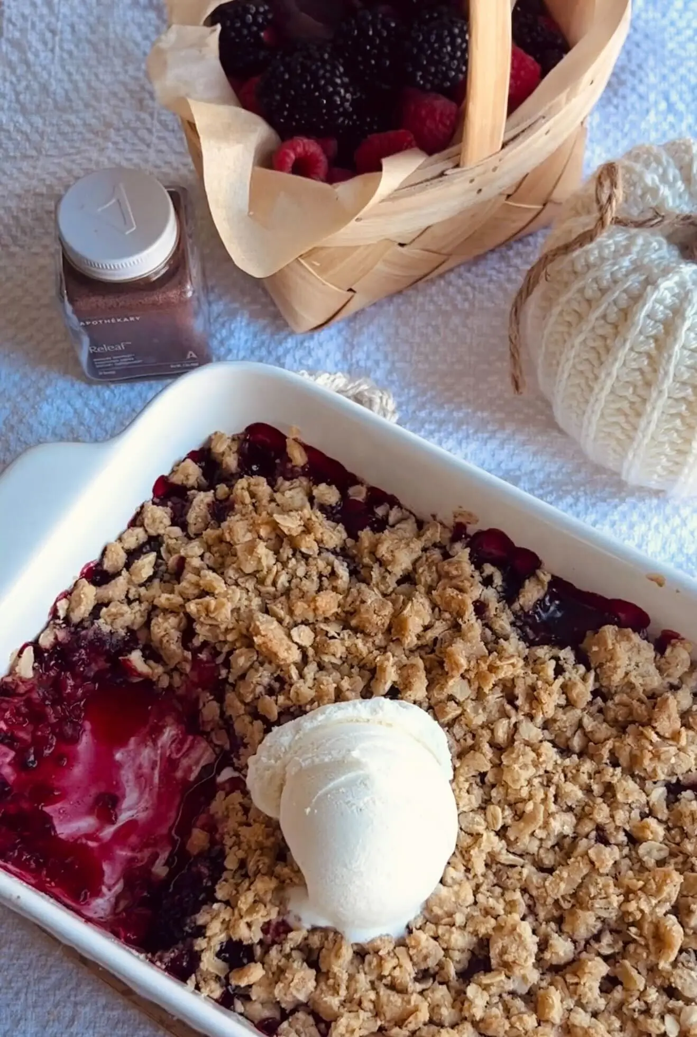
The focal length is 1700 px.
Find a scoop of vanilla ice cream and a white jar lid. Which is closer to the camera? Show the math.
Scoop of vanilla ice cream: pixel (361, 811), depth ≈ 48.1 cm
White jar lid: pixel (117, 224), depth ≈ 55.7 cm
Comparison: 48.1 < 55.7
Answer: scoop of vanilla ice cream
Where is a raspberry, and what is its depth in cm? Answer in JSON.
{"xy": [429, 119], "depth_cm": 56.3}
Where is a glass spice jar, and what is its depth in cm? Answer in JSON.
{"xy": [131, 277], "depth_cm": 56.1}
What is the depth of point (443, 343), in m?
0.62
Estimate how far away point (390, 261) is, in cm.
58.5
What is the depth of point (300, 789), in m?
0.49
